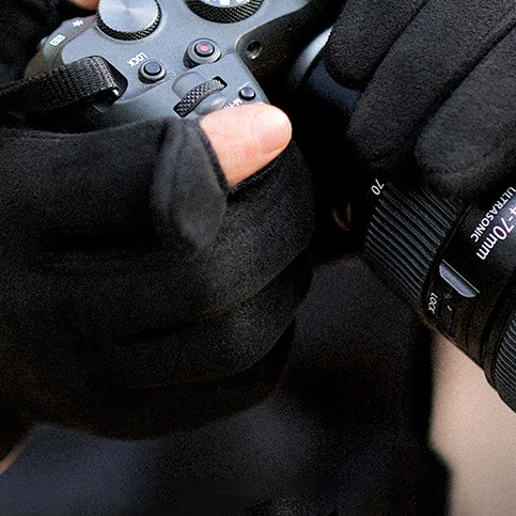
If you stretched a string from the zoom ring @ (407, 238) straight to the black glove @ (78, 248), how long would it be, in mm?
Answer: 80
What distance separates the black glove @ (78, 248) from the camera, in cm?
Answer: 35.2
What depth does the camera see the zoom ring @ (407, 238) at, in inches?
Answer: 14.4
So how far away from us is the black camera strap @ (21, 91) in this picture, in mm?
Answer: 358
